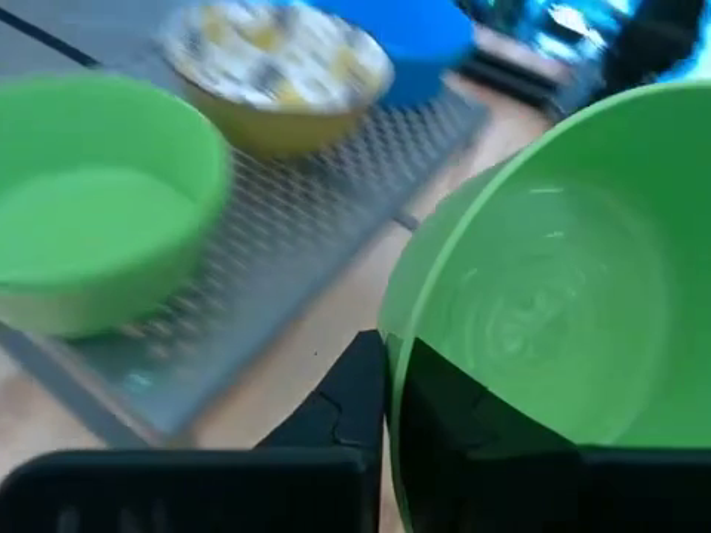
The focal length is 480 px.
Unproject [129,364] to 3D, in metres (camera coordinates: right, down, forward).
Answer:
(-0.098, 0.043, 0.204)

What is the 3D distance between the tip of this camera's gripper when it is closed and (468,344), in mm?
38

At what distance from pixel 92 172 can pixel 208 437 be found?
18.7 cm

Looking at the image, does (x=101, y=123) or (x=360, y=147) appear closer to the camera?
(x=101, y=123)

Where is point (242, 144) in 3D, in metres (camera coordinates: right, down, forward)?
(-0.060, -0.064, 0.251)

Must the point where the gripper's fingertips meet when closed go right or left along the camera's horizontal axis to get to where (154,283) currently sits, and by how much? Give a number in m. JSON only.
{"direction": "left", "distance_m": 0.086}

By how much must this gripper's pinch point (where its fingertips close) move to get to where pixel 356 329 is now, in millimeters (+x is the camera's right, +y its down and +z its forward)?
(-7, 31, 281)

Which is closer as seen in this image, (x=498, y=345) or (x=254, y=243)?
(x=498, y=345)

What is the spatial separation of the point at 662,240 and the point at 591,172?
0.115 ft

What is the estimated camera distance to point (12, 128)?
210mm

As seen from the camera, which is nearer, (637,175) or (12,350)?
(637,175)

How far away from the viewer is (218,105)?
22.9 cm

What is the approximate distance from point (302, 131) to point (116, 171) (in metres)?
0.096

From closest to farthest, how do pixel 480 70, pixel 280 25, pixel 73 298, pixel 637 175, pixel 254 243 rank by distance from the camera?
pixel 637 175 < pixel 73 298 < pixel 254 243 < pixel 280 25 < pixel 480 70

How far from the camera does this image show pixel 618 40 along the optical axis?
575 mm

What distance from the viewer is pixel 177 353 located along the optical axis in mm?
211

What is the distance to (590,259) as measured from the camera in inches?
5.72

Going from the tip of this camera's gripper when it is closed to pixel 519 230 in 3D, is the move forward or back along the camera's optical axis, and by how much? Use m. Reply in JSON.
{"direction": "forward", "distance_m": 0.028}

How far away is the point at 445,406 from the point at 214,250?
0.614 ft

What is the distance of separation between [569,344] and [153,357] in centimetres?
16.6

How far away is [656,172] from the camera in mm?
131

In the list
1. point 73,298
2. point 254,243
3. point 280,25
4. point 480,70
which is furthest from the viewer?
point 480,70

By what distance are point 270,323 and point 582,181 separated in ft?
0.470

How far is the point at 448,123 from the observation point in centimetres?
34.6

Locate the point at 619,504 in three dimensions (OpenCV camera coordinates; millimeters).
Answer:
(20, 18, 37)

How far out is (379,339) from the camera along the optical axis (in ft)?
0.330

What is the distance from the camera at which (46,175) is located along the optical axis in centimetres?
22.7
